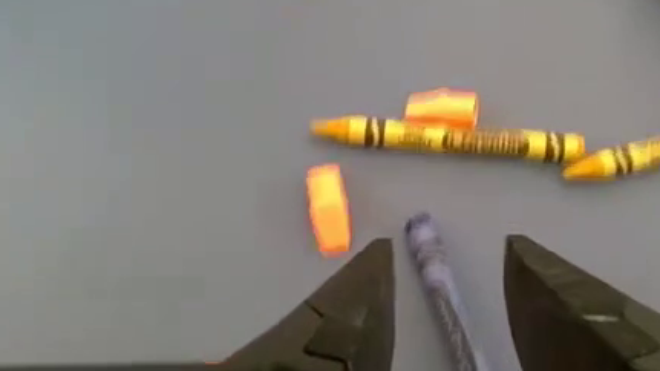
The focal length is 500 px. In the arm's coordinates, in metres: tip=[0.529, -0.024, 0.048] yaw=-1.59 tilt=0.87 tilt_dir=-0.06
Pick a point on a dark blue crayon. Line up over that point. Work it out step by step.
Dark blue crayon: at (438, 298)
Going straight down, the gripper lands at: (429, 317)
Gap right in the picture ≈ 0.003 m
Gap up in the picture ≈ 0.005 m
Picture right, in the arm's axes = (cos(yaw), sin(yaw)) = (cos(-1.59), sin(-1.59)) = (-0.019, -1.000)
Picture up, in the arm's axes = (-sin(yaw), cos(yaw)) = (1.000, -0.019)
Move = gap right × picture right + gap up × picture up = 0.003 × (-0.019, -1.000) + 0.005 × (1.000, -0.019) = (0.005, -0.003) m
Target = tip + move = (0.529, -0.024) + (0.005, -0.003) = (0.534, -0.027) m
Distance to move = √(0.005² + (-0.003)²) = 0.006 m
Already lined up (within 0.02 m)? 0.006 < 0.02, so yes
